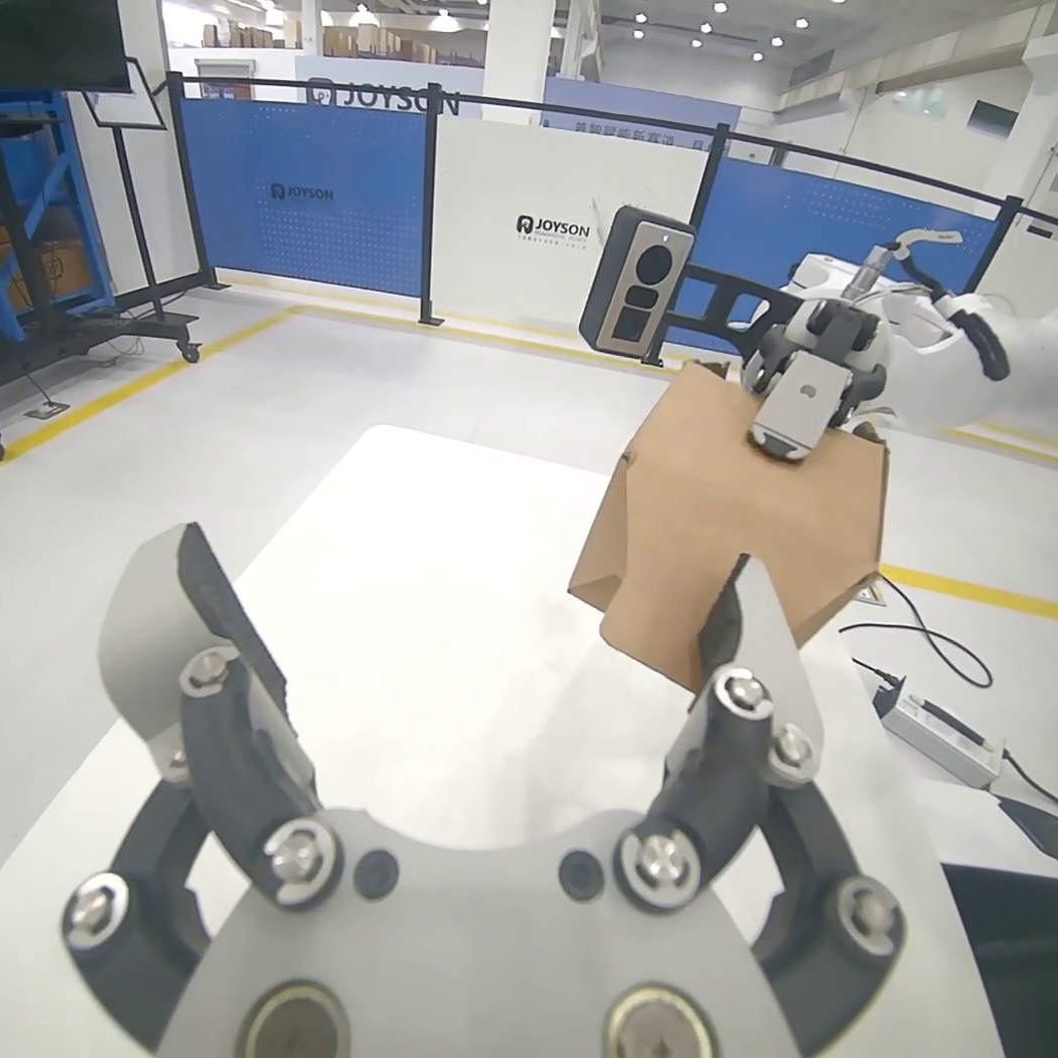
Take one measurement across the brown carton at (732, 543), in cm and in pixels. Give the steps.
True size ≈ 7.6 cm
Edge pixels: (607, 490), (853, 595)
Size in pixels = √((853 - 607)² + (595 - 490)²) = 267 px
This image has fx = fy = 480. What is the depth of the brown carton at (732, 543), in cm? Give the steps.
Distance from the camera = focal length × true size / size in pixels = 480 × 7.6 / 267 = 13.7 cm
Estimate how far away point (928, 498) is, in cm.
201.6
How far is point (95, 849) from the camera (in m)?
0.260
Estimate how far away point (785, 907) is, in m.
0.067
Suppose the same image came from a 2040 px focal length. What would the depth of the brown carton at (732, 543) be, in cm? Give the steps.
Distance from the camera = focal length × true size / size in pixels = 2040 × 7.6 / 267 = 58.1 cm
